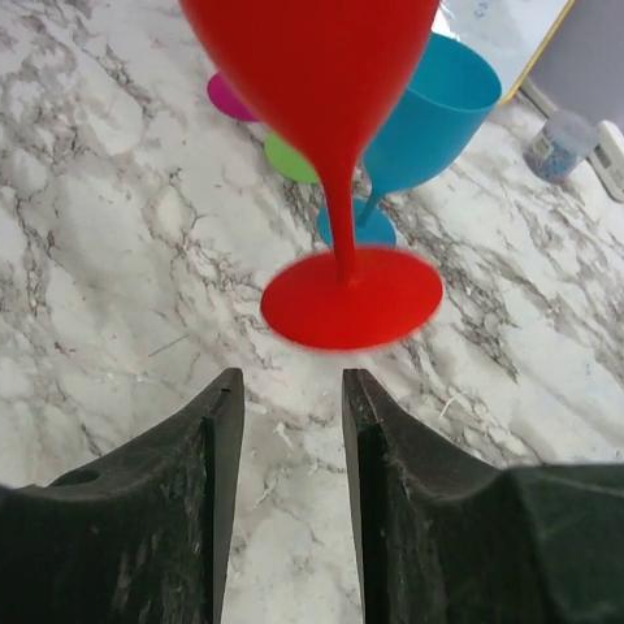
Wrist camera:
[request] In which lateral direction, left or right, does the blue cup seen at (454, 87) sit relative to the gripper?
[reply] right
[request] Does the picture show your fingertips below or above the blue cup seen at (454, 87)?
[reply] below
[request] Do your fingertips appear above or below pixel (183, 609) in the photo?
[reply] above
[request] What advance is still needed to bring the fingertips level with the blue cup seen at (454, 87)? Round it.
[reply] 27 cm
